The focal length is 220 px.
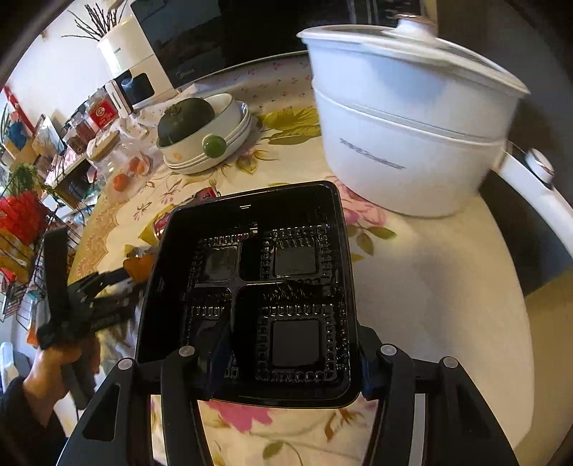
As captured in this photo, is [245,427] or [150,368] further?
[245,427]

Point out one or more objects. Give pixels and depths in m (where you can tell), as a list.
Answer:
- black tray [247, 294]: 0.108 m
- black appliance [186, 43]
- white pot [405, 118]: 0.121 m

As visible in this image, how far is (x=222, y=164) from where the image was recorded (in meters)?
0.322

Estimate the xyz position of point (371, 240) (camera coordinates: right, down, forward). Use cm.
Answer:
(8.5, -1.2, 21.3)

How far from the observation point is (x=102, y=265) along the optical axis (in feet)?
0.950

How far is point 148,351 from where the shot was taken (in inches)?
3.79

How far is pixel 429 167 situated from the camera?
0.147m

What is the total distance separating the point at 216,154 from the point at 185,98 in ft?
0.850

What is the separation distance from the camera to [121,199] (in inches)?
14.48

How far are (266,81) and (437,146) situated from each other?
0.338m

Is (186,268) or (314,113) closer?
(186,268)

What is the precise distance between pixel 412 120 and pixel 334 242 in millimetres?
109

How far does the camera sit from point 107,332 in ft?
0.738

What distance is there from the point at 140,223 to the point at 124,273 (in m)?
0.111

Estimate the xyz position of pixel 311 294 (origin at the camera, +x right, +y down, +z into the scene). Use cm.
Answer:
(1.2, 2.1, 10.8)

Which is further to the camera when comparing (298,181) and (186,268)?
(298,181)

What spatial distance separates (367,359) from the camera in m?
0.071

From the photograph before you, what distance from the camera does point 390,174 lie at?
175 millimetres
